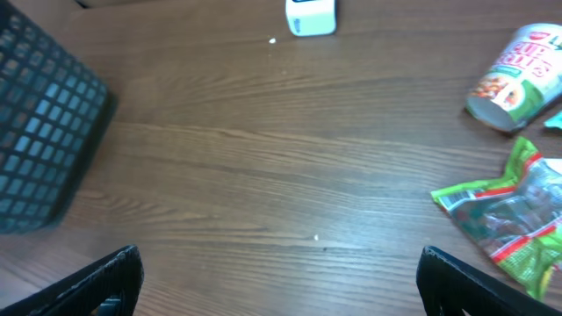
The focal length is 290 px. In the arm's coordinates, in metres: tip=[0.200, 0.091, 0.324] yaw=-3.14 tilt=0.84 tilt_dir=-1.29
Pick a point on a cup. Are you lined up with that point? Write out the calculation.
Cup: pixel (518, 88)
Going straight down, the gripper lands at: (349, 265)
Error right in the picture ≈ 0.218 m
Error up in the picture ≈ 0.198 m
Picture right, in the arm's axes = (cos(yaw), sin(yaw)) = (cos(-3.14), sin(-3.14)) = (-1.000, -0.002)
Picture up, in the arm's axes = (-sin(yaw), cos(yaw)) = (0.002, -1.000)
Move = error right × picture right + error up × picture up = 0.218 × (-1.000, -0.002) + 0.198 × (0.002, -1.000) = (-0.218, -0.198) m
Goal = tip + move = (0.200, 0.091) + (-0.218, -0.198) = (-0.018, -0.107) m
Length of the move = √((-0.218)² + (-0.198)²) = 0.294 m
Lined up (within 0.02 m)? 0.294 ≥ 0.02, so no
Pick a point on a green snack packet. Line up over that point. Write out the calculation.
Green snack packet: pixel (504, 209)
Going straight down, the gripper lands at: (349, 265)
Error right in the picture ≈ 0.184 m
Error up in the picture ≈ 0.062 m
Picture right, in the arm's axes = (cos(yaw), sin(yaw)) = (cos(-3.14), sin(-3.14)) = (-1.000, -0.002)
Picture up, in the arm's axes = (-sin(yaw), cos(yaw)) = (0.002, -1.000)
Move = error right × picture right + error up × picture up = 0.184 × (-1.000, -0.002) + 0.062 × (0.002, -1.000) = (-0.184, -0.062) m
Goal = tip + move = (0.200, 0.091) + (-0.184, -0.062) = (0.016, 0.029) m
Length of the move = √((-0.184)² + (-0.062)²) = 0.194 m
Lined up before moving (within 0.02 m)? 0.194 ≥ 0.02, so no
